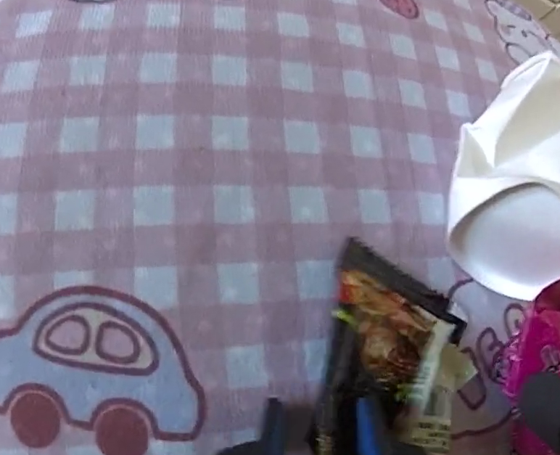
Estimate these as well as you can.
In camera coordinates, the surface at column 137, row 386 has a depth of 0.11 m.
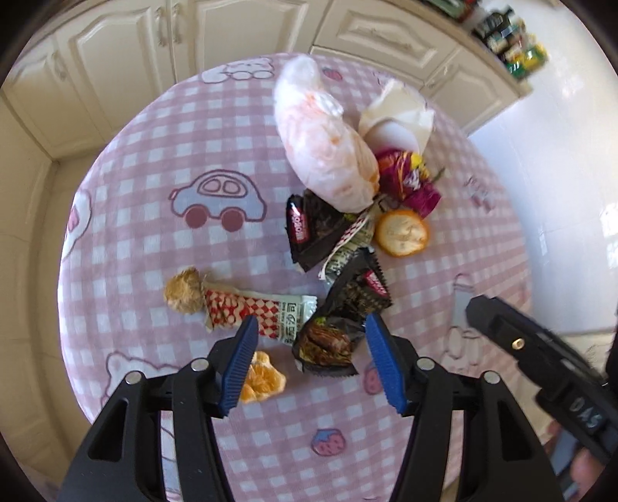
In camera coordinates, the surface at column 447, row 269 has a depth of 0.20 m.
